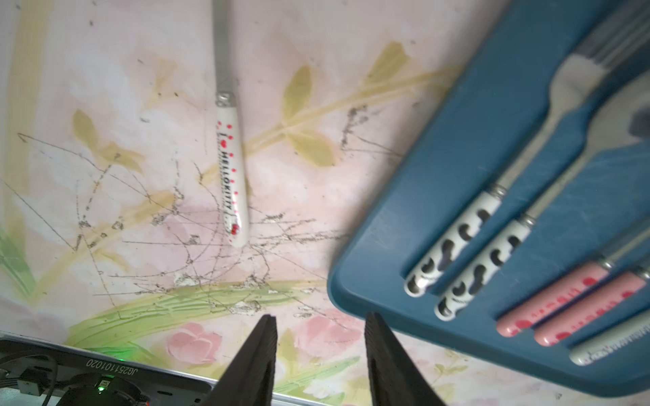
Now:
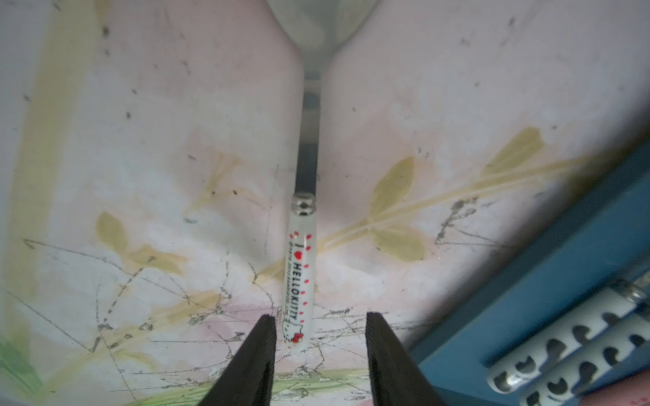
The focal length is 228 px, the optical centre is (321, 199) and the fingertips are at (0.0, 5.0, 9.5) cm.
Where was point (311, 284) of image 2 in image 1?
[239, 176]
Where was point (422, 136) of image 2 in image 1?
[311, 47]
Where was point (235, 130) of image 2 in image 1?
[170, 38]
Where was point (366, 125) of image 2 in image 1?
[267, 36]
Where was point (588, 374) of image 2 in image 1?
[480, 275]
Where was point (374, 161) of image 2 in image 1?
[278, 69]
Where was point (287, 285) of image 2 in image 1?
[220, 175]
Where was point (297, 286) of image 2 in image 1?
[227, 175]
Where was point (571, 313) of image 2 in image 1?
[459, 215]
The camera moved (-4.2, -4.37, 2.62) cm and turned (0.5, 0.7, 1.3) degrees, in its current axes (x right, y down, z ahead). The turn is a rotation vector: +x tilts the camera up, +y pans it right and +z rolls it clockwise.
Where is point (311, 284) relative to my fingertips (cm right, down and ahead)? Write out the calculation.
Match in image 1: (239, 176)
Lens distortion: small
With the camera's turn undone = (239, 176) rotated by (-0.5, -0.7, -1.3) degrees = (235, 180)
Shift in y = 180 - 284 = -104 px
Pixels from centre = 180 - 199 = -19 px
Depth = (focal length · move down - pixels from centre · move ahead) / shift = (228 · (-4.37) - (-19) · 2.62) / (-104) = (-996.36 - (-49.78)) / (-104) = -946.58 / (-104) = 9.1 cm
Right of the camera ≈ -0.4 cm
Down from the camera ≈ 3.2 cm
Offset = (right, down, depth) - fingertips = (-0.4, 3.2, 9.1) - (0.0, 5.0, 9.5) = (-0.4, -1.8, -0.4) cm
Would the fingertips close on that exact spot? no
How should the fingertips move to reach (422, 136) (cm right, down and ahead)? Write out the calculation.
Match in image 1: (311, 47)
Lens distortion: small
With the camera's turn undone = (311, 47) rotated by (-0.5, -0.7, -1.3) degrees = (305, 50)
Shift in x = 305 - 422 = -117 px
Pixels from centre = 305 - 321 = -16 px
Depth = (focal length · move right - pixels from centre · move ahead) / shift = (228 · (-4.2) - (-16) · 2.62) / (-117) = (-957.6 - (-41.92)) / (-117) = -915.68 / (-117) = 7.8 cm
Right of the camera ≈ 3.5 cm
Down from the camera ≈ -2.0 cm
Offset = (right, down, depth) - fingertips = (3.5, -2.0, 7.8) - (0.0, 5.0, 9.5) = (3.5, -7.0, -1.7) cm
Would the fingertips close on that exact spot? no
